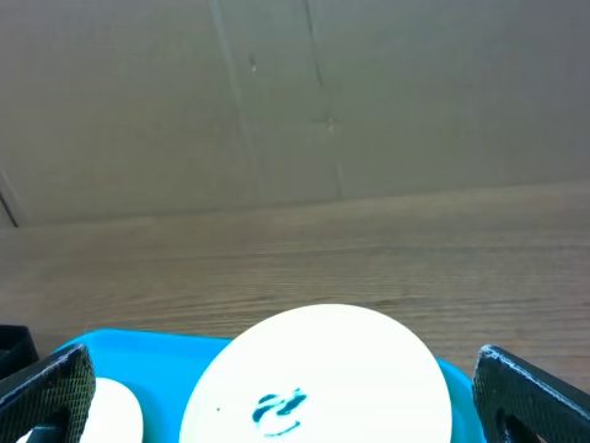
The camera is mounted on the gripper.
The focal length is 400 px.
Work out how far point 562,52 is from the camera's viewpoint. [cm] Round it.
49 cm.
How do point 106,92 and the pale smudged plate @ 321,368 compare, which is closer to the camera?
The pale smudged plate @ 321,368.
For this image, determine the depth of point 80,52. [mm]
697 mm.
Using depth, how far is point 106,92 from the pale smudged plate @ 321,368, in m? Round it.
0.65 m.
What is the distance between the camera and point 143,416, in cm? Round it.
33 cm.
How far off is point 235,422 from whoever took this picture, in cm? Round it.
29 cm.
